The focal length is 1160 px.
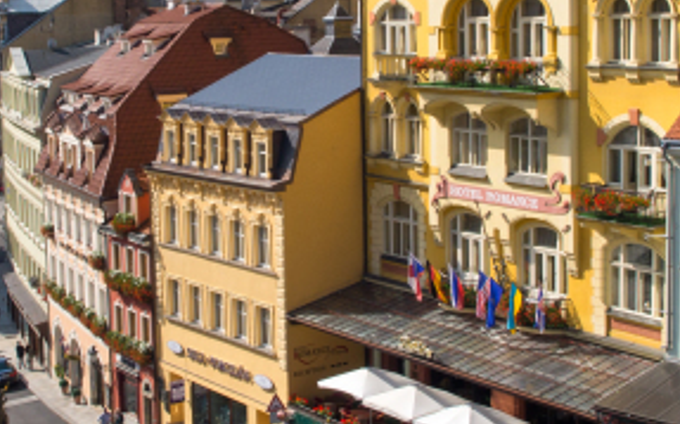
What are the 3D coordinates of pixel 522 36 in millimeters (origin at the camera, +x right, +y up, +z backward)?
(5818, 5595, -36707)

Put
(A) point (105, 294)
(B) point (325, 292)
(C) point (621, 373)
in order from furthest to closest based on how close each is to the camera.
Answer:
(A) point (105, 294) → (B) point (325, 292) → (C) point (621, 373)

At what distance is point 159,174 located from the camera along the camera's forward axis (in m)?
48.5

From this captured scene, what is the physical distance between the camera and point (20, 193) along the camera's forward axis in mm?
74332

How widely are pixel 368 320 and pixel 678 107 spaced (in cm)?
1388

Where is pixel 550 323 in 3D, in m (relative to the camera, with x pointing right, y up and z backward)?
(6.44, -3.37, -35.94)

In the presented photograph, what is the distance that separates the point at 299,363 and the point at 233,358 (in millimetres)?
3718

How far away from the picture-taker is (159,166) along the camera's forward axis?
48.5 m

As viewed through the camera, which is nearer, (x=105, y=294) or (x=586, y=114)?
(x=586, y=114)

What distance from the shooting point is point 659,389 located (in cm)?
3085

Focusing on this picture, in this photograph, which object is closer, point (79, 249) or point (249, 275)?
point (249, 275)

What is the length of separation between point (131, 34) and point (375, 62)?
82.7 feet

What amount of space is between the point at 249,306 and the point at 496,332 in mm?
11027

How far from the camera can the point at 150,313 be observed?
166 feet

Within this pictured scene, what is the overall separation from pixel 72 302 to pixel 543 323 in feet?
99.5

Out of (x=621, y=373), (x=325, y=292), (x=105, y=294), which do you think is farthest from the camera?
(x=105, y=294)

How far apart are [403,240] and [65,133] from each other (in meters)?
24.9

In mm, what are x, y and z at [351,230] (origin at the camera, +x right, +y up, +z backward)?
(442, -697, -44229)

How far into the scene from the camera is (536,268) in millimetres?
37217

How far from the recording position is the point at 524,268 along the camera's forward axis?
37.7m

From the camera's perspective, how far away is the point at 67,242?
59.8m

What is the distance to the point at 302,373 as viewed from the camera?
4320 centimetres

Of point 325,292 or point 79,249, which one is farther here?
point 79,249
